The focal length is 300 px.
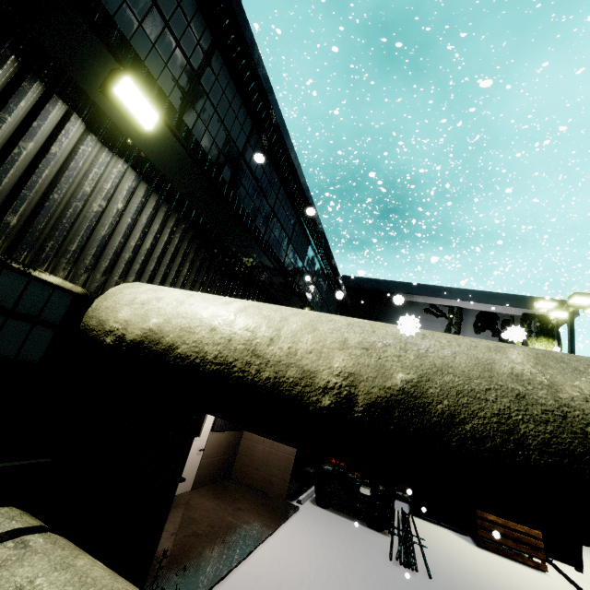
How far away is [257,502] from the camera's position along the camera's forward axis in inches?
332

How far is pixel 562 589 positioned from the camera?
858cm

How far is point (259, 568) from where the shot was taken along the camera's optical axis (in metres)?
5.58

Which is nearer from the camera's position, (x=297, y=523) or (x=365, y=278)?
(x=297, y=523)

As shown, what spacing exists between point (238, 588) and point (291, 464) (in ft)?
15.6

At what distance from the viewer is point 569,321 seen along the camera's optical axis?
12.8m

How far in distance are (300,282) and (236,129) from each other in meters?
4.41

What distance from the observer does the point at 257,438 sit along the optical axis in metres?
10.1

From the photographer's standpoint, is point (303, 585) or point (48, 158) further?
point (303, 585)

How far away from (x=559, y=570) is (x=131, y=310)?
1551 cm

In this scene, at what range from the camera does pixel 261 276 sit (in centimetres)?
581

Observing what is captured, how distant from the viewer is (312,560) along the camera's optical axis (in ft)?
20.8

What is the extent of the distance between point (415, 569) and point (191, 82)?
10.6 m

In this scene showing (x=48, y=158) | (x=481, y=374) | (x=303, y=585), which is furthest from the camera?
(x=303, y=585)

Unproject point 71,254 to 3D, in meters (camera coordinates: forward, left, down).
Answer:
(2.58, 1.95, -0.35)

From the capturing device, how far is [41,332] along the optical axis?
2576 mm

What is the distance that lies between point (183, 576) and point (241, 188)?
251 inches

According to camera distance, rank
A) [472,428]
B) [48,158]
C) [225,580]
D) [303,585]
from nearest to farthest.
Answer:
[472,428] → [48,158] → [225,580] → [303,585]

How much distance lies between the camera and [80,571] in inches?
70.4

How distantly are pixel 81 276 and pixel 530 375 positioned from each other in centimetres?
347

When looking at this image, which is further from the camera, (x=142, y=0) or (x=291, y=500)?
(x=291, y=500)

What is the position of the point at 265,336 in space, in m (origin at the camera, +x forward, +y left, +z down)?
(2.16, 0.22, 0.30)

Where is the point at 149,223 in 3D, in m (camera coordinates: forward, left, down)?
(3.27, 1.61, -0.79)
